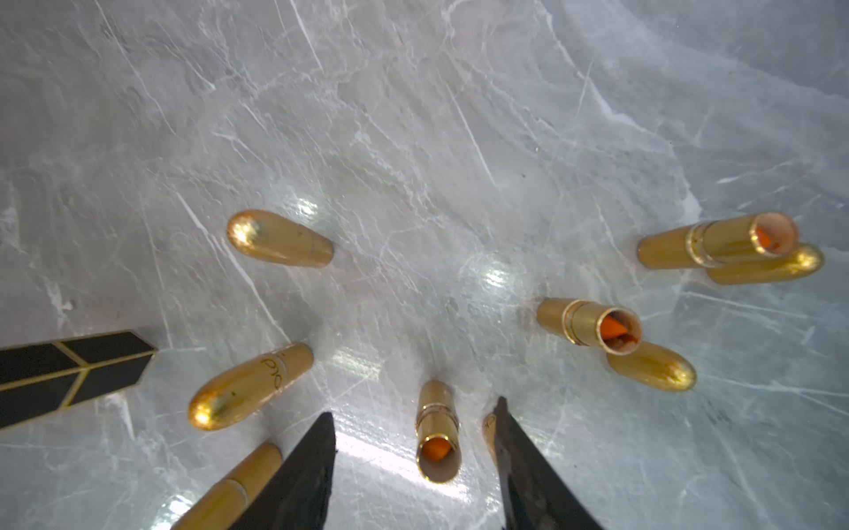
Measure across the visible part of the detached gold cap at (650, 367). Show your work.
Physical span ≈ 1.8 cm
Edge pixels: (645, 384), (659, 345)
Span in the image = √((659 − 645)² + (384 − 345)²) = 41 px
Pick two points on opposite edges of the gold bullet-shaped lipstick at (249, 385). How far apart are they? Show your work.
Physical span ≈ 1.8 cm
Edge pixels: (238, 365), (261, 406)
Span in the image = √((261 − 238)² + (406 − 365)²) = 47 px
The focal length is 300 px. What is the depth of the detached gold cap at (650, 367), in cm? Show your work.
Depth = focal length × physical span ÷ span in the image = 300 × 1.8 ÷ 41 = 13.2 cm
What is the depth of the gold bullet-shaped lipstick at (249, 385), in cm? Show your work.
Depth = focal length × physical span ÷ span in the image = 300 × 1.8 ÷ 47 = 11.5 cm
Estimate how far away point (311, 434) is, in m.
0.08
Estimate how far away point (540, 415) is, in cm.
16.1
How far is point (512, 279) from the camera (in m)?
0.17
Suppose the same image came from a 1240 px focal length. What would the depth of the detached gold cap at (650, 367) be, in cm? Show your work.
Depth = focal length × physical span ÷ span in the image = 1240 × 1.8 ÷ 41 = 54.4 cm
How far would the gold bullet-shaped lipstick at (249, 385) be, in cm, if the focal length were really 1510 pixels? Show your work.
Depth = focal length × physical span ÷ span in the image = 1510 × 1.8 ÷ 47 = 57.8 cm
